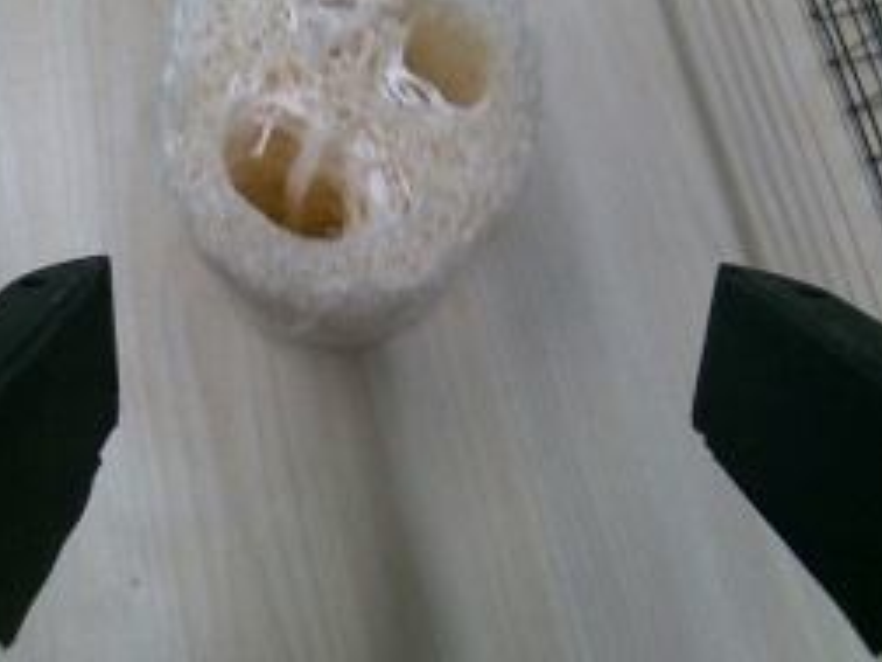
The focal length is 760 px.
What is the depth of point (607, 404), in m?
0.184
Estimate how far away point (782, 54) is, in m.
0.200
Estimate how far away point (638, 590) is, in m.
0.177
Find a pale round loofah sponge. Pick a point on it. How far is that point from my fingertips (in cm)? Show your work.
Where the fingertips would meet: pixel (391, 285), depth ~ 11.2 cm
Pale round loofah sponge: pixel (351, 99), depth ~ 11.5 cm
Ahead = object depth - fingertip depth = 11.5 - 11.2 = 0.3 cm
Right of the fingertips ~ -0.6 cm
Down from the fingertips ~ -2.8 cm
Total distance = sqrt(ahead**2 + right**2 + down**2) = sqrt(0.3**2 + (-0.6)**2 + (-2.8)**2) = 2.9 cm
